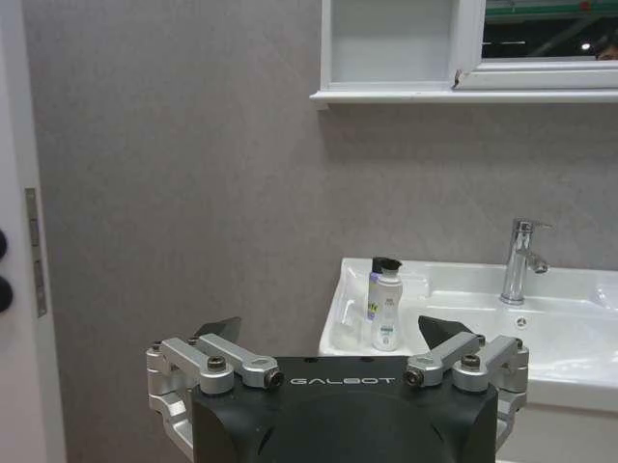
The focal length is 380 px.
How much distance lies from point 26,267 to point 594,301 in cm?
107.3

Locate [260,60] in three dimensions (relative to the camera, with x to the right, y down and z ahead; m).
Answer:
(-0.122, -0.425, 0.912)

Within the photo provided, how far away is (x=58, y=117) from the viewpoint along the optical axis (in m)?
1.007

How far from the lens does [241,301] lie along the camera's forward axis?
1033mm

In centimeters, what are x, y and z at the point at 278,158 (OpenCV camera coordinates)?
(-8.0, -19.4, 94.8)

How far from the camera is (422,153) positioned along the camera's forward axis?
2.944 feet

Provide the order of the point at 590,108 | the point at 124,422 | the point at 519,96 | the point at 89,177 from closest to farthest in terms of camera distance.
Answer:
the point at 519,96
the point at 590,108
the point at 89,177
the point at 124,422

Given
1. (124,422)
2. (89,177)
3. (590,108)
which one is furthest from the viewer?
(124,422)

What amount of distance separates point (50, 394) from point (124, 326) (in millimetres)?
620

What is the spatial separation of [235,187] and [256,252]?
6.93 inches

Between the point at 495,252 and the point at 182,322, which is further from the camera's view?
the point at 182,322

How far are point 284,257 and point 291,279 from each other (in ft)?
0.202

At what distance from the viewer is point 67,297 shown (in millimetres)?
1108

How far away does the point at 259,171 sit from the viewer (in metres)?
0.960

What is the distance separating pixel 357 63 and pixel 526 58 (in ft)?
1.154

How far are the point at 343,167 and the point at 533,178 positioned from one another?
0.440 m

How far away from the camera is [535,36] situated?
2.496ft

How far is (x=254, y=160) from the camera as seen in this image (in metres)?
0.957

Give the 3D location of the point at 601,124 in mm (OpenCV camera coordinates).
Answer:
(641, -248, 835)

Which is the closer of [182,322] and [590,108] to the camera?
[590,108]

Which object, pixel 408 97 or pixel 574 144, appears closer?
pixel 408 97

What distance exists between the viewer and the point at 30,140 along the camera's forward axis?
467mm

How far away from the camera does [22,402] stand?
0.496 metres
